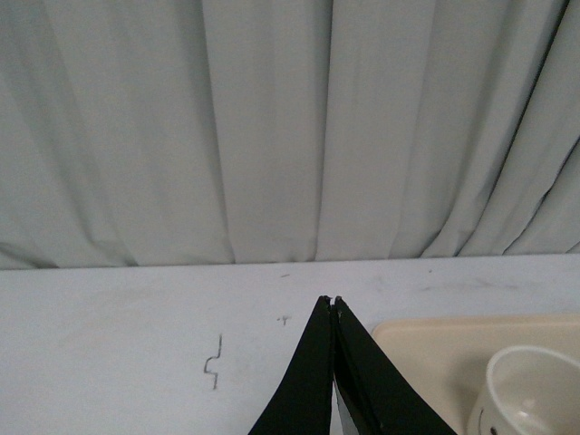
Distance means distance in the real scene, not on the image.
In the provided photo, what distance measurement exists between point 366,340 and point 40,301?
540mm

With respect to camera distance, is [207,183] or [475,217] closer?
[207,183]

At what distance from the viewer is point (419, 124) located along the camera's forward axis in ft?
1.331

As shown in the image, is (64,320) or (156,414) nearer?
(156,414)

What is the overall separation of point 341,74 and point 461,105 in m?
0.146

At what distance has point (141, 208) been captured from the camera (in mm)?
447

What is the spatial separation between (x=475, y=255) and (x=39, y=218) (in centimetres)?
60.9

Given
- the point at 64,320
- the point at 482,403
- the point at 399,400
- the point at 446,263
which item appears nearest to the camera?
the point at 399,400

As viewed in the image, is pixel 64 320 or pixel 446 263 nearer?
pixel 64 320

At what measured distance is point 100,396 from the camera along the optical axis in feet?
1.195

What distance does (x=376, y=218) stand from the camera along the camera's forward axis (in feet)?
1.560

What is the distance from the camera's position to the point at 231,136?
390 millimetres

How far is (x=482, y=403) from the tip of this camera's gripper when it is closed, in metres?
0.261

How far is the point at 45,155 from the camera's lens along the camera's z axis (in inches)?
15.69

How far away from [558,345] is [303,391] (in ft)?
1.542

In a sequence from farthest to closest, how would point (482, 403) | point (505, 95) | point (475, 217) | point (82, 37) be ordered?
point (475, 217) → point (505, 95) → point (82, 37) → point (482, 403)

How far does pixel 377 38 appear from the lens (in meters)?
0.338

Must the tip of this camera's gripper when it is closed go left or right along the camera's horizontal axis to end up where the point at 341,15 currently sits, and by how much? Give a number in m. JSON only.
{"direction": "right", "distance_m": 0.038}

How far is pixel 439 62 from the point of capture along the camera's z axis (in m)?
0.367

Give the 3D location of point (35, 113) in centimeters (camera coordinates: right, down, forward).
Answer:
(-26.5, -11.4, 37.4)

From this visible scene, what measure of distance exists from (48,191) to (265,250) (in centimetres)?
27.8

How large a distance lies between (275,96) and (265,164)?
0.078 m

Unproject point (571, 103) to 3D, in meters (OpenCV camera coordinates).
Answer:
(0.296, -0.125, 0.377)

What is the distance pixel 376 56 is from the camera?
34.8cm

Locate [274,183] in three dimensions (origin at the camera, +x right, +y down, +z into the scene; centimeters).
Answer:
(-1.8, -4.6, 43.0)

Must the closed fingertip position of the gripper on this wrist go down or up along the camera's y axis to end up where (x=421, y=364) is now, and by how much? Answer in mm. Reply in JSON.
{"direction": "down", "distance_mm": 132}

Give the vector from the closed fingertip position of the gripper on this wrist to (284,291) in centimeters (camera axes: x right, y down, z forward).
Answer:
(-1.6, 7.1, 38.8)
